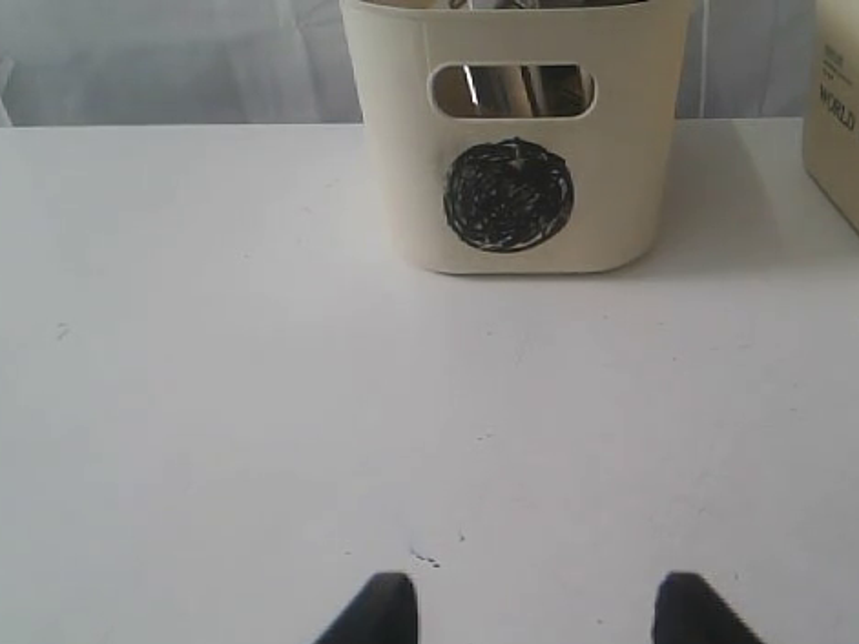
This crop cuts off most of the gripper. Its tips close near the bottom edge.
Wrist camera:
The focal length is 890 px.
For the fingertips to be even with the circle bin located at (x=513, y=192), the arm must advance 366 mm.
